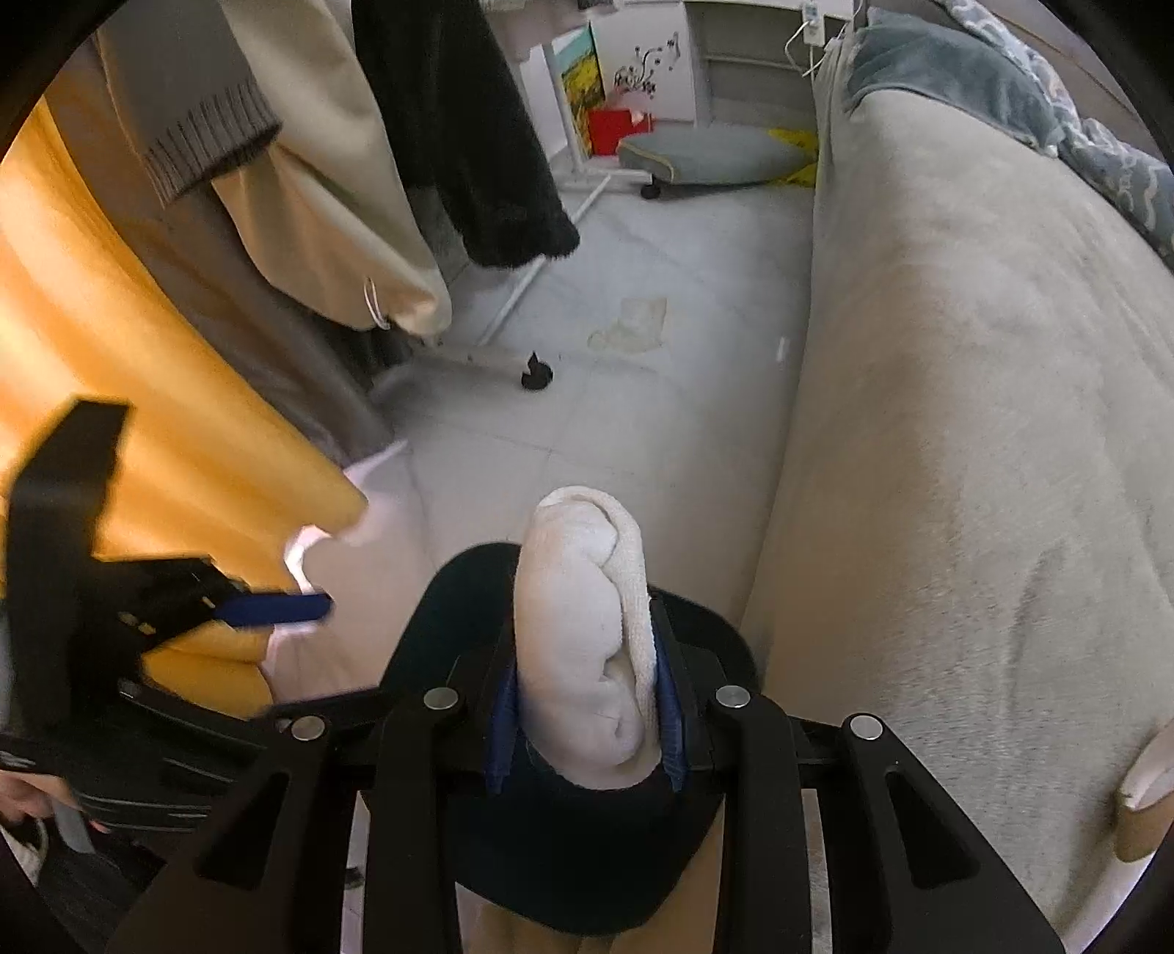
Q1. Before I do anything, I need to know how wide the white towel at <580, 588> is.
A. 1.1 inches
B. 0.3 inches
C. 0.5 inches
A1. A. 1.1 inches

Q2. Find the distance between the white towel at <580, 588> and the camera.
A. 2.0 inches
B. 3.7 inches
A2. B. 3.7 inches

